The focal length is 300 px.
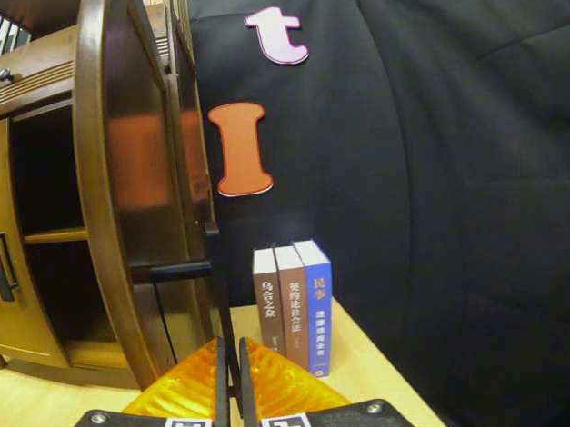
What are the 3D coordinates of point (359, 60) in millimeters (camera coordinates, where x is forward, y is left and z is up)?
(921, -309, 624)

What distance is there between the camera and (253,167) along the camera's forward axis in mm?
872

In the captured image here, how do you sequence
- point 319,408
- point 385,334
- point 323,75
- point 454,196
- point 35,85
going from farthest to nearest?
point 385,334
point 323,75
point 454,196
point 35,85
point 319,408

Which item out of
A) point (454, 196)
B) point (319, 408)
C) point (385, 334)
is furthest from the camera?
point (385, 334)

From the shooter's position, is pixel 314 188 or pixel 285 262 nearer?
pixel 285 262

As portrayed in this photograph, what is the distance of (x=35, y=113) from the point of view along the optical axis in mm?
291

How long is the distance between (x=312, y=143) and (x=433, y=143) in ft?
1.338

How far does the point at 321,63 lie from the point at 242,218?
0.668 m

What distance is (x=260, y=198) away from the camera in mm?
893

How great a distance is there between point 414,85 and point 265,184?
25.77 inches

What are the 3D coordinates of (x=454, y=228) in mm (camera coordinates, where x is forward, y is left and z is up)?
(798, -531, -55)

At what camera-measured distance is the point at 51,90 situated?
287mm

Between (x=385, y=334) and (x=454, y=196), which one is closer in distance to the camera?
(x=454, y=196)

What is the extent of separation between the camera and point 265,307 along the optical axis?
1.525 ft

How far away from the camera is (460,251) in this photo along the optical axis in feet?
2.543

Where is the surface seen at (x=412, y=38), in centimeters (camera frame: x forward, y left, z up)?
(78.0, -49.4, 66.7)

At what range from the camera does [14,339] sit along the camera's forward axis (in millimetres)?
343

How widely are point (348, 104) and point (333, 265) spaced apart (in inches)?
24.29

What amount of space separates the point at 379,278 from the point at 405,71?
2.733ft

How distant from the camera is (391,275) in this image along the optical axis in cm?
100.5

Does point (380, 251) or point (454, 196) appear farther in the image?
point (380, 251)

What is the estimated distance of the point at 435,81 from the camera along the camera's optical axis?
75.4cm

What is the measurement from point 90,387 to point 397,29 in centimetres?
154.2
